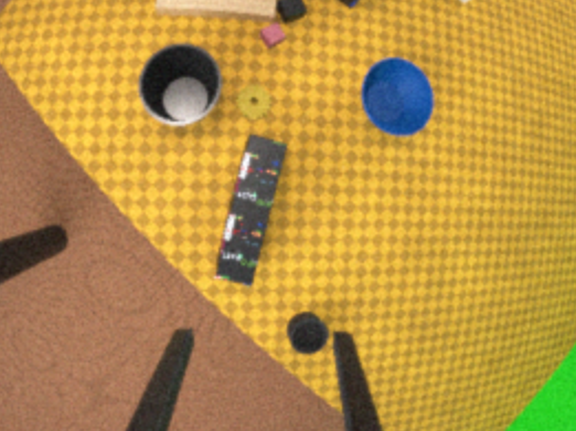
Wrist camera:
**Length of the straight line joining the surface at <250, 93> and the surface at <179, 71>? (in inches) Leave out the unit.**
3.2

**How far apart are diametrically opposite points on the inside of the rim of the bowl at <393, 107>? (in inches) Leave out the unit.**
3.5

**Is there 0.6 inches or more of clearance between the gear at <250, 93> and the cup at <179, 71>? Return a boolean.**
true

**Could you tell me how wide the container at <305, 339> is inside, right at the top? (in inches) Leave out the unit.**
1.5

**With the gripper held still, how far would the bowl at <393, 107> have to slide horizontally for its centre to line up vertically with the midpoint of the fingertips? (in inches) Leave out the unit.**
9.2

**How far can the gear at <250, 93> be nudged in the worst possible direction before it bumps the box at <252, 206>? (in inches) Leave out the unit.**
0.9

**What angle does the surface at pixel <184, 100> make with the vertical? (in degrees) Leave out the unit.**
90

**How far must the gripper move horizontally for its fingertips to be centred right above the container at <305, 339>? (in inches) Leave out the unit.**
6.3

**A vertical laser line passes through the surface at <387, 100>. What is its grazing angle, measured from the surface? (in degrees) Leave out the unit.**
90

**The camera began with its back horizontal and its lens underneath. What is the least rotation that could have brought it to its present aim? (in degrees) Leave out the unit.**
12

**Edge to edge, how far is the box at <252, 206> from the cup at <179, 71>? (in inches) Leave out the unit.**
1.8

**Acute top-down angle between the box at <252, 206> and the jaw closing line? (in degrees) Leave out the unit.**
76

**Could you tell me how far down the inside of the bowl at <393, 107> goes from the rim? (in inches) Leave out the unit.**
1.4

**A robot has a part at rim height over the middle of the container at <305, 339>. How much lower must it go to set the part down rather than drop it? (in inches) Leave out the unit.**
0.9

